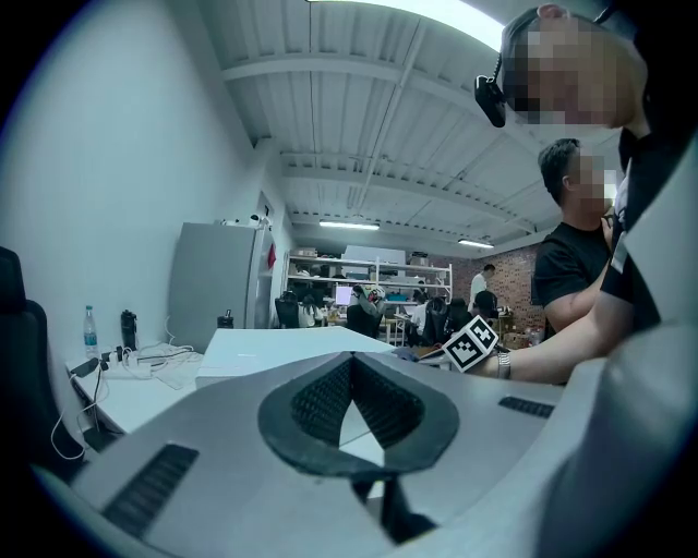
What's the camera's distance to the point at (412, 129)? No need to be exact.
1.4 m
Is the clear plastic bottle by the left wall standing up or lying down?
Standing upright
Which is farther out, the point at (363, 308) or the point near (273, 350)?
the point at (363, 308)
From the camera's point of view, is the point at (334, 138) or the point at (232, 243) farther away?
the point at (334, 138)
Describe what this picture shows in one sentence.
A wide-angle view over a gripper with dark jaws shows a white-walled workshop or office with white tables, shelves, a grey cabinet and several people, two of them standing close by on the right.
Estimate the camera's range to the point at (416, 303). No need to be exact.
3.3 m
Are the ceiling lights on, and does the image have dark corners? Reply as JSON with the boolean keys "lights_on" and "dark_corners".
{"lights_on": true, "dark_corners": true}
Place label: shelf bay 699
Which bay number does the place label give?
Bay 699
